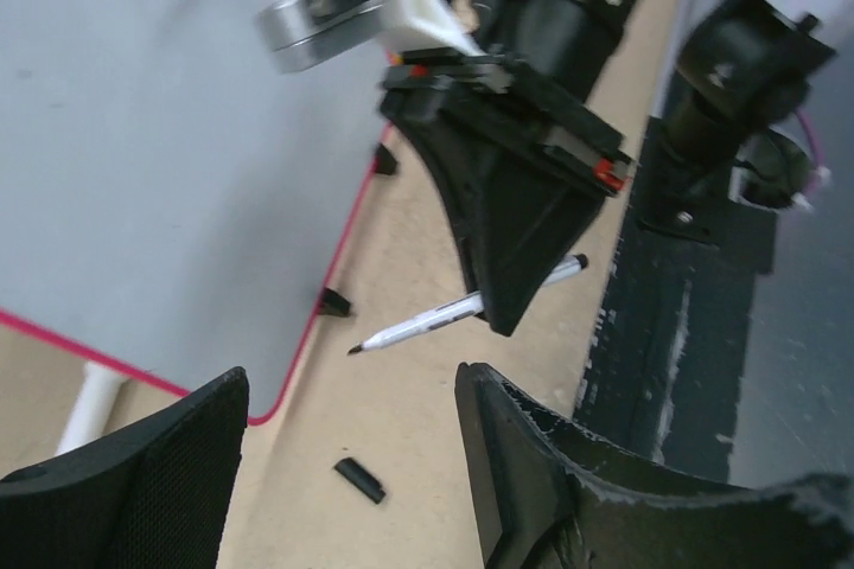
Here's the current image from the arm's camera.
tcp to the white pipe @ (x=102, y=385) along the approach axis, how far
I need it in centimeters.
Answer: The white pipe @ (x=102, y=385) lies ahead of the gripper tips, along the gripper axis, by 12.5 cm.
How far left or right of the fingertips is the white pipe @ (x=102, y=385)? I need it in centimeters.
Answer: Compared with the fingertips, the white pipe @ (x=102, y=385) sits off to the side by 21.3 cm to the left.
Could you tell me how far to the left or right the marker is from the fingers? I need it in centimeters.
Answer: To be in line with the marker, the fingertips should slide 3.5 cm to the right.
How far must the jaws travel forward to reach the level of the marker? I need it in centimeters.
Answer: The approach-axis offset between the TCP and the marker is 7.1 cm.
